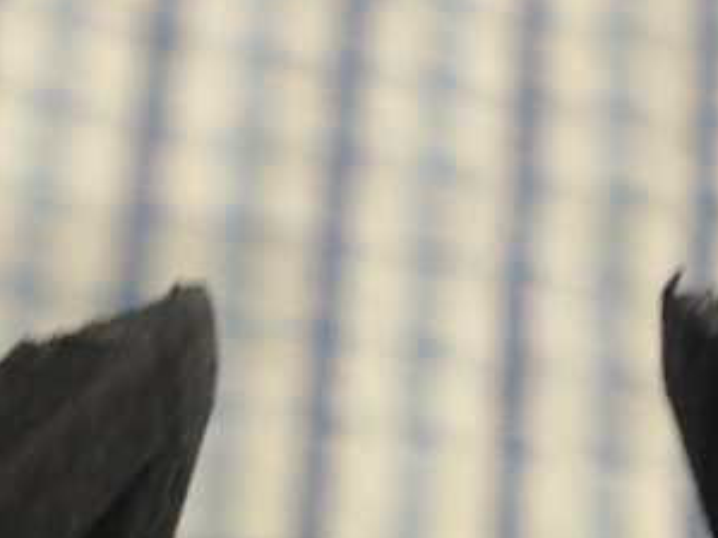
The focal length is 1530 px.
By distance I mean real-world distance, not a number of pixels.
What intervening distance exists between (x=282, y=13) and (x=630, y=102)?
0.182 ft

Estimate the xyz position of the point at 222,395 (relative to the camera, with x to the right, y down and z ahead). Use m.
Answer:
(-0.019, 0.018, 0.217)

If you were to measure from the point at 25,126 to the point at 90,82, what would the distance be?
1.1 centimetres

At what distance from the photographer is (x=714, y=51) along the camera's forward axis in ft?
0.788

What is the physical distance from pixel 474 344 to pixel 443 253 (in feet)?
0.047

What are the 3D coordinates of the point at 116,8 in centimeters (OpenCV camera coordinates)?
(-3.6, -3.8, 22.5)

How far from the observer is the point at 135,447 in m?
0.127

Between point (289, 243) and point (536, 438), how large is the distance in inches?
1.81

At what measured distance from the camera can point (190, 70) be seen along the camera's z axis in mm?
225

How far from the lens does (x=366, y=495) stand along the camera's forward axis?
0.218 metres

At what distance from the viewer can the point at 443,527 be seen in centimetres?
21.9

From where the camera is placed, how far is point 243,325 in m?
0.219

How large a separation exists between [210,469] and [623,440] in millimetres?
61

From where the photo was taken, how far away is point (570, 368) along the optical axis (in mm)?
226

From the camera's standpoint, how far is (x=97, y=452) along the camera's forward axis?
116 millimetres

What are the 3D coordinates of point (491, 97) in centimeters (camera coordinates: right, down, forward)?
(2.0, -2.6, 23.2)

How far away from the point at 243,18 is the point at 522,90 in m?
0.044

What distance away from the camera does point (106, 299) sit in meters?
0.215
